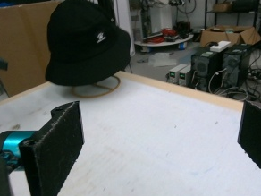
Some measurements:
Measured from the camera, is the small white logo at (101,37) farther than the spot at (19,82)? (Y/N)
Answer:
N
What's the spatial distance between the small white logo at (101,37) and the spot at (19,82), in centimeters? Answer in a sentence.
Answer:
The spot at (19,82) lies at a distance from the small white logo at (101,37) of about 168.3 cm.
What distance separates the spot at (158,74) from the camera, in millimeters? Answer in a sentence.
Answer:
The camera is separated from the spot at (158,74) by 2256 mm.
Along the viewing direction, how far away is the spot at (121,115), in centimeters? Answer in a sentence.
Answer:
The spot at (121,115) is at a depth of 46.1 cm.
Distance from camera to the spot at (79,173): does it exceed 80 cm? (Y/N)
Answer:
N
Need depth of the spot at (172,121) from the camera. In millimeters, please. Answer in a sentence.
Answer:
From the lens, the spot at (172,121) is about 414 mm away.
